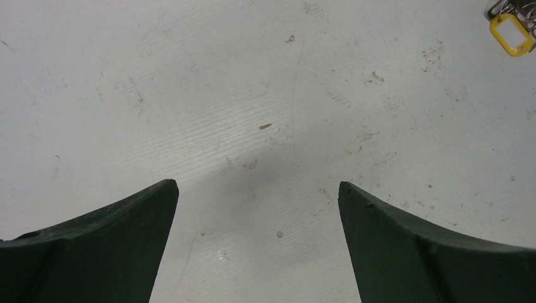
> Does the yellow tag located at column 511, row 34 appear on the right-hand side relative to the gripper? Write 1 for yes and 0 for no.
1
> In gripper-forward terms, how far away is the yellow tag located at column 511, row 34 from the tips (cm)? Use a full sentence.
In the pointing direction, the distance still to close between the jaws and the yellow tag located at column 511, row 34 is 20.5 centimetres.
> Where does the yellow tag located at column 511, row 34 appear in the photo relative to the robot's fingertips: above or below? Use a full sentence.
The yellow tag located at column 511, row 34 appears above the robot's fingertips in the photo.
